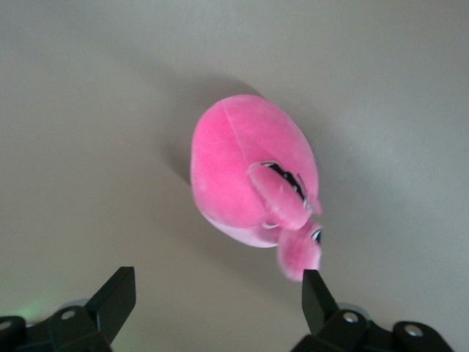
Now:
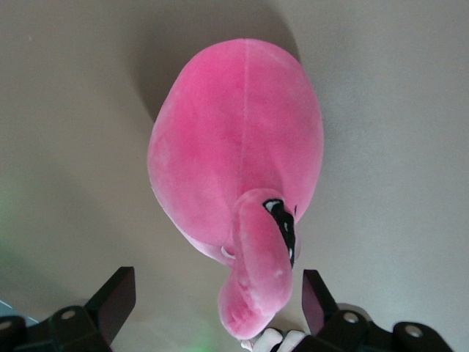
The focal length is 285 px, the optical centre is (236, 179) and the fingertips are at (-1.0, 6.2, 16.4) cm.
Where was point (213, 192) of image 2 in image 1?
[238, 184]
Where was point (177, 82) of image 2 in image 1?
[193, 140]
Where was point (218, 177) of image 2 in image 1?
[235, 174]
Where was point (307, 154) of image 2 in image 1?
[286, 138]
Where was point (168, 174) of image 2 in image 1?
[208, 193]
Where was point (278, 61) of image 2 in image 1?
[244, 100]
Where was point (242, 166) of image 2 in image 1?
[246, 160]
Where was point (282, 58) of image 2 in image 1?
[246, 97]
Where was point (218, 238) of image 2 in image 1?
[256, 216]
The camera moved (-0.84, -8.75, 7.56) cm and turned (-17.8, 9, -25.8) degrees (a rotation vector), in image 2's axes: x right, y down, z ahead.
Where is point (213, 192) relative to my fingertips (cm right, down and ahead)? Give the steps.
Match in image 1: (238, 184)
Lens distortion: small
With the camera's turn undone = (238, 184) rotated by (17.8, -9, 25.8) degrees = (211, 85)
Shift in y = 85 - 192 = -107 px
Pixels from centre = 85 - 179 = -94 px
Depth = (focal length * move down - pixels from centre * move ahead) / shift = (285 * (-8.75) - (-94) * 7.56) / (-107) = (-2493.75 - (-710.64)) / (-107) = -1783.11 / (-107) = 16.7 cm
Right of the camera = (x - centre x) * depth / focal length = (213 - 236) * 16.7 / 285 = -1.3 cm
Down from the camera = (y - centre y) * depth / focal length = (192 - 179) * 16.7 / 285 = 0.8 cm
Offset = (right, down, depth) - fingertips = (-1.3, 0.8, 16.7) - (-1.0, 6.2, 16.4) = (-0.3, -5.4, 0.3) cm
Is that point where the fingertips would close? no
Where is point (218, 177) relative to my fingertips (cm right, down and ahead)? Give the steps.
Match in image 1: (235, 174)
Lens distortion: small
With the camera's turn undone = (235, 174) rotated by (17.8, -9, 25.8) degrees = (213, 74)
Shift in y = 74 - 177 = -103 px
Pixels from centre = 74 - 179 = -105 px
Depth = (focal length * move down - pixels from centre * move ahead) / shift = (285 * (-8.75) - (-105) * 7.56) / (-103) = (-2493.75 - (-793.8)) / (-103) = -1699.95 / (-103) = 16.5 cm
Right of the camera = (x - centre x) * depth / focal length = (218 - 236) * 16.5 / 285 = -1.0 cm
Down from the camera = (y - centre y) * depth / focal length = (177 - 179) * 16.5 / 285 = -0.1 cm
Offset = (right, down, depth) - fingertips = (-1.0, -0.1, 16.5) - (-1.0, 6.2, 16.4) = (0.0, -6.3, 0.1) cm
Is that point where the fingertips would close? no
